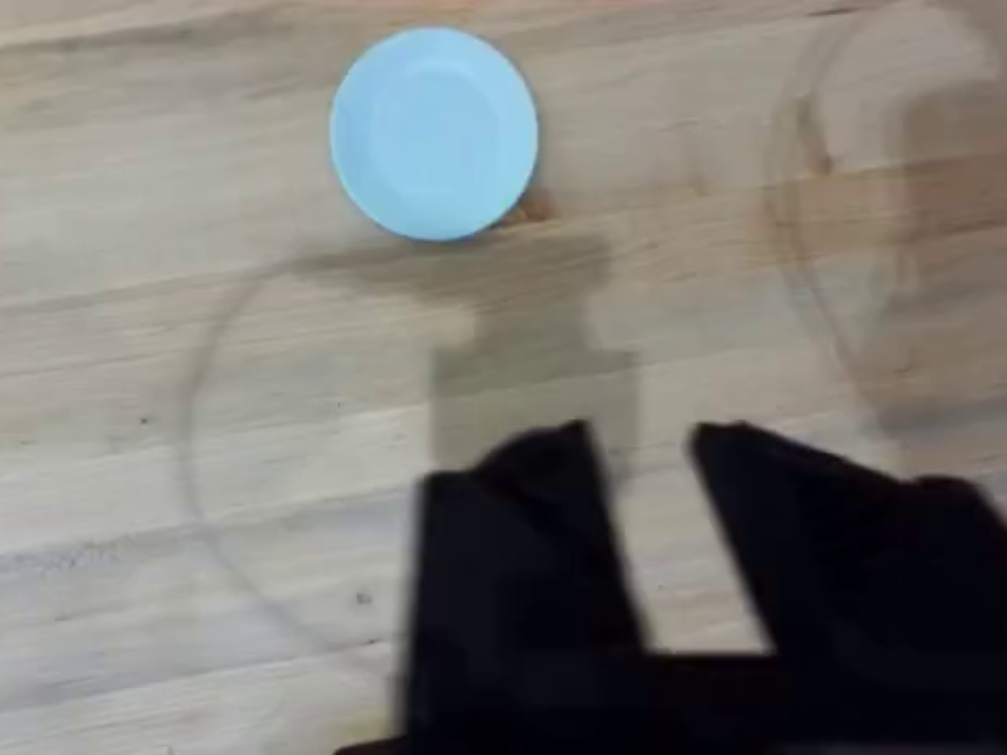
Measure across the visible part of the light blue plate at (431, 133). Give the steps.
Actual size: about 11.6 cm
Edges: (330, 135), (540, 135)
Apparent size = 540 - 330 = 210 px
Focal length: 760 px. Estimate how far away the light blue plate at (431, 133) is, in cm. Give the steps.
Distance from the camera = focal length * actual size / apparent size = 760 * 11.6 / 210 = 42.0 cm
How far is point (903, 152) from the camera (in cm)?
44.4
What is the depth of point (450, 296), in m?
0.438
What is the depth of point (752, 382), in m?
0.452
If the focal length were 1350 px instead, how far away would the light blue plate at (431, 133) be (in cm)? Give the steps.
Distance from the camera = focal length * actual size / apparent size = 1350 * 11.6 / 210 = 74.6 cm
